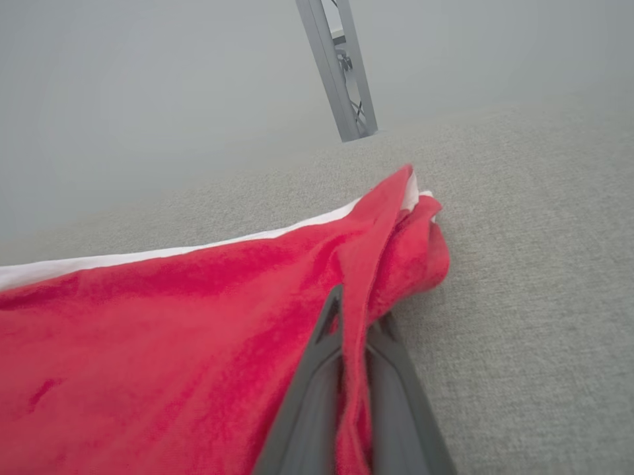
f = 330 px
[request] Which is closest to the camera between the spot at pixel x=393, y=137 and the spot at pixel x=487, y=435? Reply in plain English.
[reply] Pretty sure it's the spot at pixel x=487, y=435.
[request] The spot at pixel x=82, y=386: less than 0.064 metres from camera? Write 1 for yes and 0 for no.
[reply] 0
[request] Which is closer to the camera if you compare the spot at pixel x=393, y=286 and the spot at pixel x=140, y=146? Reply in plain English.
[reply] Should be the spot at pixel x=393, y=286.
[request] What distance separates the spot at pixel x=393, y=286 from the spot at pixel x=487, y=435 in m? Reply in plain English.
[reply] It's about 0.056 metres.
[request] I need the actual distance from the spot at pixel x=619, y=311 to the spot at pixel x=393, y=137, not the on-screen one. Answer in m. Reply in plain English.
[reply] Around 0.226 metres, point to point.
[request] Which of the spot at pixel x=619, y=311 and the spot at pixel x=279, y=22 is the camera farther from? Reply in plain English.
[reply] It would be the spot at pixel x=279, y=22.
